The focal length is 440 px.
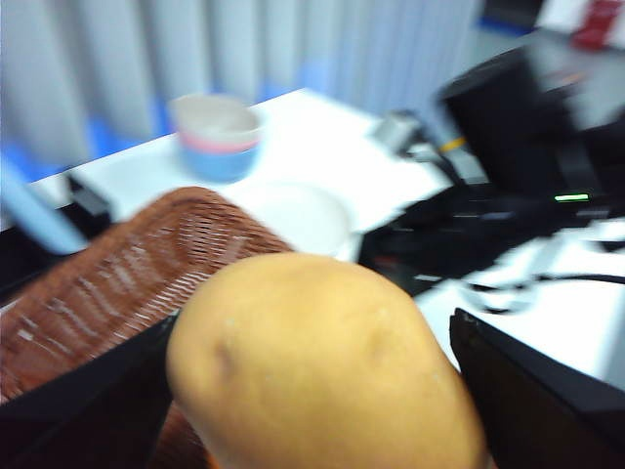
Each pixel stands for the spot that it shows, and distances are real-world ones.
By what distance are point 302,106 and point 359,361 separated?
97.5 cm

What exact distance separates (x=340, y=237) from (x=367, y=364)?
555mm

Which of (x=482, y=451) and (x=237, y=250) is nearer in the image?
(x=482, y=451)

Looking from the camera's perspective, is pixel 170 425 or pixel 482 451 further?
pixel 170 425

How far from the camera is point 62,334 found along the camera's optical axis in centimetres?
35.2

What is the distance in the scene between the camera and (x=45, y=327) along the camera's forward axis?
0.340 meters

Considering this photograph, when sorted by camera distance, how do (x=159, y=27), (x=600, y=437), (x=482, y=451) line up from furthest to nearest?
(x=159, y=27)
(x=482, y=451)
(x=600, y=437)

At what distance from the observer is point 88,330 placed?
367 millimetres

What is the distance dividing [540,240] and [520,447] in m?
0.214

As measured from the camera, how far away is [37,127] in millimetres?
650

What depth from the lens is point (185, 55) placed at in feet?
2.487

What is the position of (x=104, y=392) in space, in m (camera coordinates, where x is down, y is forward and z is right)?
(0.031, 0.088, -0.042)

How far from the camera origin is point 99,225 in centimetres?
53.8

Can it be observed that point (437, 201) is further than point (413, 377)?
Yes

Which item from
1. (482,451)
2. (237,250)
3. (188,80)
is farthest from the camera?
(188,80)

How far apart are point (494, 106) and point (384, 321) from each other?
0.625ft

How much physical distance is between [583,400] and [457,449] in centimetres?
2.6

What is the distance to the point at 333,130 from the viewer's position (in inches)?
36.76

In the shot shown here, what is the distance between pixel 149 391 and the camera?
10.6 cm

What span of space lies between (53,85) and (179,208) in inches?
14.60

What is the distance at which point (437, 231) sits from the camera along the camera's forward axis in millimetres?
287

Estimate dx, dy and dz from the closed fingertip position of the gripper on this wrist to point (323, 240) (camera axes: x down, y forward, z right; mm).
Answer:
(-19, 506, 6)

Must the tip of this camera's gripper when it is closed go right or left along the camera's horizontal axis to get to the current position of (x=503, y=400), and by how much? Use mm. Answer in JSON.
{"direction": "right", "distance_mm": 42}

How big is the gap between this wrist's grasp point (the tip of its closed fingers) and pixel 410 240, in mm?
174

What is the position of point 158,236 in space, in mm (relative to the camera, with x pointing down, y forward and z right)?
(2, 412, -149)

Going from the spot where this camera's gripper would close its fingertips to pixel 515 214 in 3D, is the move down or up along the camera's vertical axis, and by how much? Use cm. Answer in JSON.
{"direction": "up", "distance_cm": 3.9}

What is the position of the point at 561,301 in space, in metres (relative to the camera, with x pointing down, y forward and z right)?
(0.086, 0.579, 0.313)
